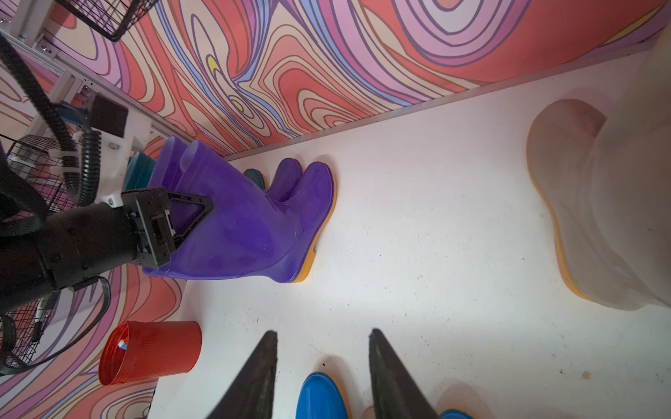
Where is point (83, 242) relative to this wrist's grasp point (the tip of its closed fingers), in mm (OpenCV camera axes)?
(-194, -26, 94)

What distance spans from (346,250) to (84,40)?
669 millimetres

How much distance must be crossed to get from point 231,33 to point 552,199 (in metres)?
0.552

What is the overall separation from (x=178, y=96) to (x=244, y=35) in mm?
283

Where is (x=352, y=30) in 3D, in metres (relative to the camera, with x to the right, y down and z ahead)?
(0.049, -0.279, 0.392)

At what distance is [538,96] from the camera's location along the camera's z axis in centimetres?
36.4

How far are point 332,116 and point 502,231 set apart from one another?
16.14 inches

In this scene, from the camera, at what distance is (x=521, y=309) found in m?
0.294

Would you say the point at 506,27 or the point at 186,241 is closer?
the point at 186,241

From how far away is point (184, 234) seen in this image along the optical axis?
10.62 inches

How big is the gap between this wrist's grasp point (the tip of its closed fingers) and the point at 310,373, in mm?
374

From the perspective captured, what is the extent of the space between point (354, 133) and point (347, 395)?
1.515ft

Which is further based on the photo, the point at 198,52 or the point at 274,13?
the point at 198,52

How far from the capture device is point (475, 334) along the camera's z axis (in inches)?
12.17

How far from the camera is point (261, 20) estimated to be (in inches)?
15.83

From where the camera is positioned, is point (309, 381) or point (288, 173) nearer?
point (309, 381)

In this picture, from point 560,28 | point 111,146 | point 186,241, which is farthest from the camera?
point 560,28

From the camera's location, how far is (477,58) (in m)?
0.395

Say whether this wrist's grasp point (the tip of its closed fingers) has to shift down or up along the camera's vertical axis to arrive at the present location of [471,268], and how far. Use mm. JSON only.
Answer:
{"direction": "down", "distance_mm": 28}

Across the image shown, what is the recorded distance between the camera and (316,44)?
1.392 feet

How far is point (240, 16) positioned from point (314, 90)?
0.177 meters

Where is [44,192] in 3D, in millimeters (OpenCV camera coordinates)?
(-576, -32, 485)

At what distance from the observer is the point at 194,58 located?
490 millimetres

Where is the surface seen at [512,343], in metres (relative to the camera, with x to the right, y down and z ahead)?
(0.232, 0.154, 0.288)

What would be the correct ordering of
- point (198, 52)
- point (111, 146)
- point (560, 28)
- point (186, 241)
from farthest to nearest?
point (198, 52), point (560, 28), point (186, 241), point (111, 146)

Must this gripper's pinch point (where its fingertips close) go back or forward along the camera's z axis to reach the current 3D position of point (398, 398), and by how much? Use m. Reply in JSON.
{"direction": "back", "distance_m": 0.032}

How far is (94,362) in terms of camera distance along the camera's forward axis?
55.5 centimetres
